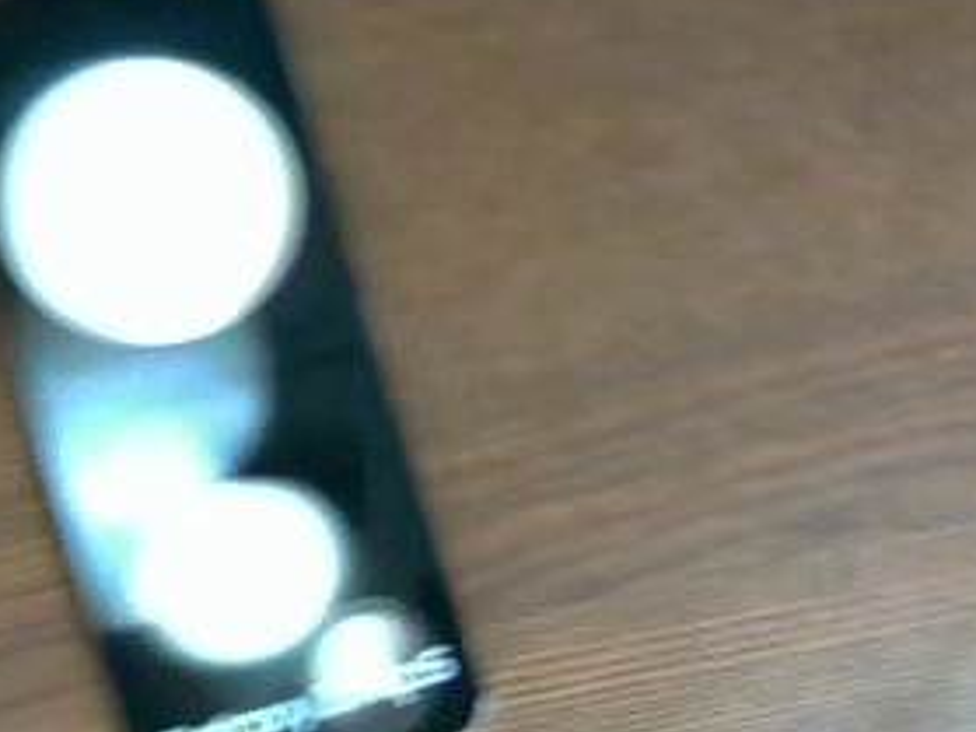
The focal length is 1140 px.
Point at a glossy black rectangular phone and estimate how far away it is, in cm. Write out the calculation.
Position in the image: (127, 134)
Edge pixels: (27, 426), (362, 325)
Apparent size = √((362 − 27)² + (426 − 325)²) = 350 px
Physical size ≈ 6.9 cm
Distance = focal length × physical size / apparent size = 1140 × 6.9 / 350 = 22.5 cm
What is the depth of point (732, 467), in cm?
23.3
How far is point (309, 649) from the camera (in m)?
0.223
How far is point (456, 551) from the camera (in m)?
0.230
